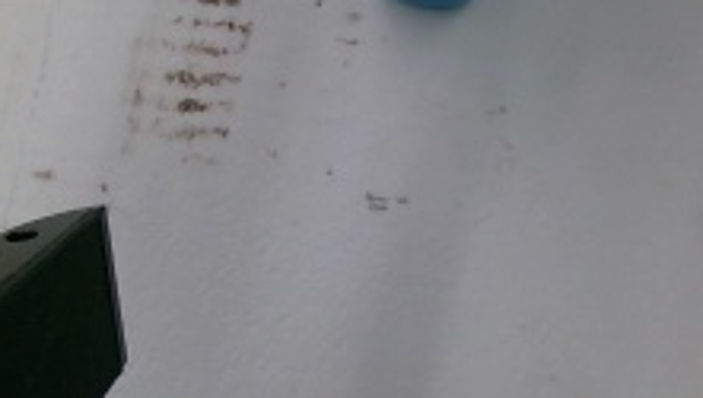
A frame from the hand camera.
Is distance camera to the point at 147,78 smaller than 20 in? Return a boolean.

True

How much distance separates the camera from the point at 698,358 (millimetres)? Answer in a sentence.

Looking through the camera, the point at 698,358 is about 246 mm away.

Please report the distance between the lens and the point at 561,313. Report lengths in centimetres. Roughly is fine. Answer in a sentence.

The point at 561,313 is at a depth of 25 cm.

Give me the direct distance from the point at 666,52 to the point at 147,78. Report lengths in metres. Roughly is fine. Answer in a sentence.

The distance separating the point at 666,52 and the point at 147,78 is roughly 0.20 m.

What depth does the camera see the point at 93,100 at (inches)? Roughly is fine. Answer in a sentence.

The camera is separated from the point at 93,100 by 11 in.

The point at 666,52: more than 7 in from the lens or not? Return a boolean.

True

